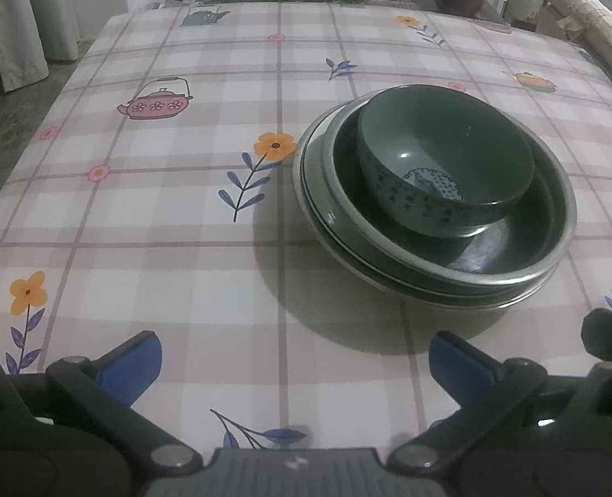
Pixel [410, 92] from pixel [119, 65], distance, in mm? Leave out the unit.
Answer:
348
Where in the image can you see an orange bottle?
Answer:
No orange bottle in this image.
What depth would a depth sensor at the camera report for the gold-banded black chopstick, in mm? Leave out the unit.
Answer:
Not visible.
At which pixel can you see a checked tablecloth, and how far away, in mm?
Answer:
[158, 215], 284 mm
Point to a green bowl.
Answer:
[444, 162]
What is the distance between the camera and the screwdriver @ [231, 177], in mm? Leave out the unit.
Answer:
Not visible.
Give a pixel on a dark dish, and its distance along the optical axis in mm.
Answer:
[502, 248], 263 mm
